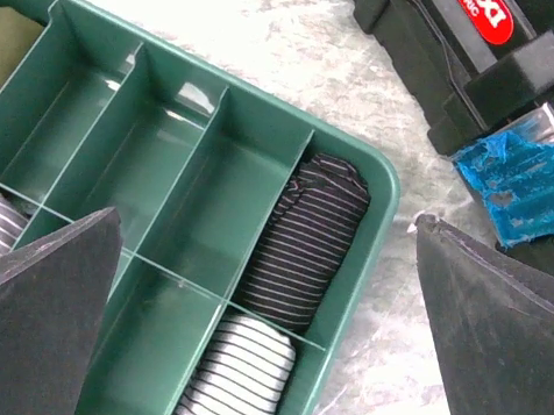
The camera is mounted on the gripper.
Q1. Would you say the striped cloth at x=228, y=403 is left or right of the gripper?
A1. left

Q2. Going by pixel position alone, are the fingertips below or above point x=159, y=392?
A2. above

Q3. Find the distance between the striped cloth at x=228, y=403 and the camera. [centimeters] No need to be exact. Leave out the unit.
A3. 28

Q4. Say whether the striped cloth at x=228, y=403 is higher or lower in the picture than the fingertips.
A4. lower

